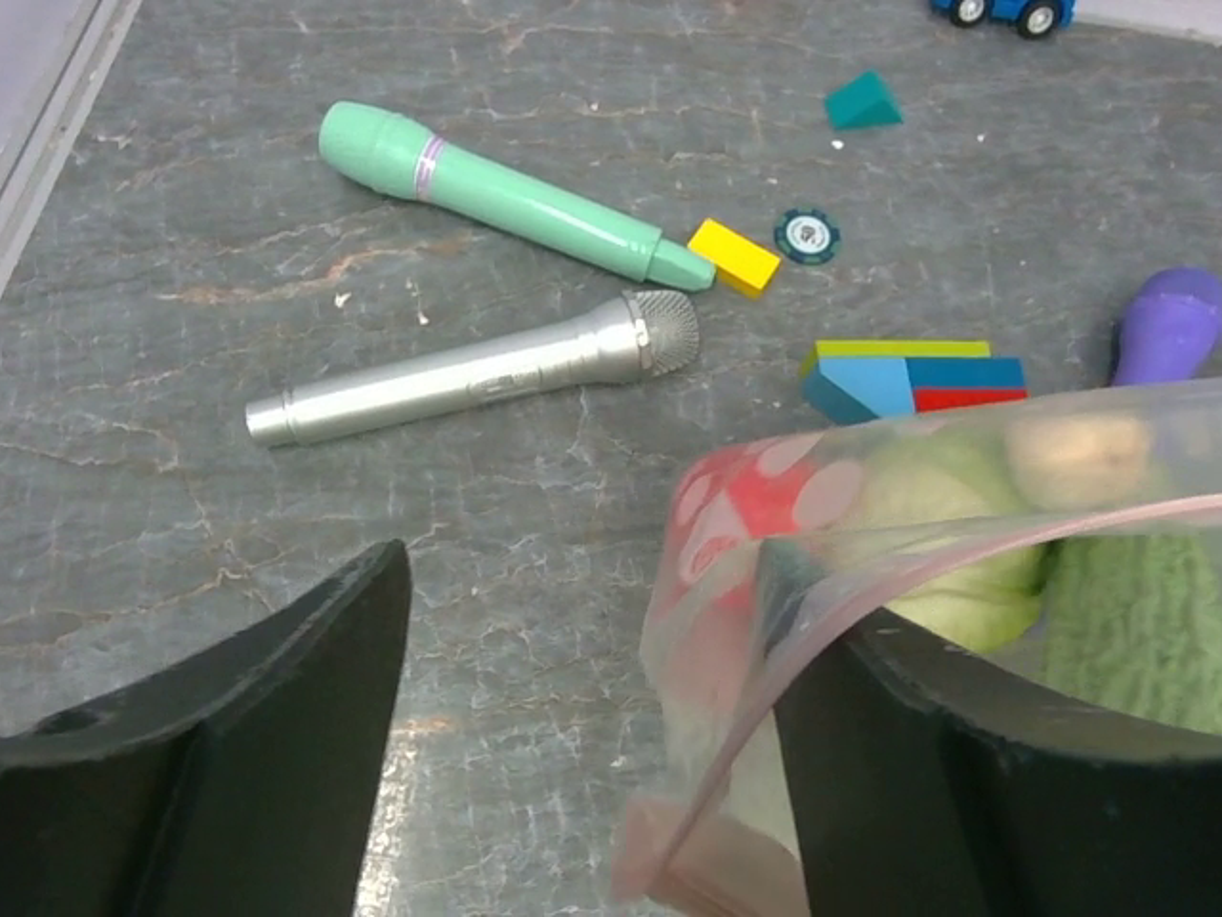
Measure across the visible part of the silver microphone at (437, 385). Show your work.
Real size: about 23.2 cm
Edge pixels: (249, 432), (695, 321)
Apparent size = sqrt((695 - 249)^2 + (432 - 321)^2) = 460 px
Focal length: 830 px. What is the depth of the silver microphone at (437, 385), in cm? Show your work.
Distance from the camera = focal length * real size / apparent size = 830 * 23.2 / 460 = 41.9 cm
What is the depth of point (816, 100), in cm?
53.8
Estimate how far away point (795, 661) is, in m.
0.120
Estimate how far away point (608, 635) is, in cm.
40.5
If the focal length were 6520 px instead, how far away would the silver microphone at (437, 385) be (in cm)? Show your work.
Distance from the camera = focal length * real size / apparent size = 6520 * 23.2 / 460 = 328.8 cm
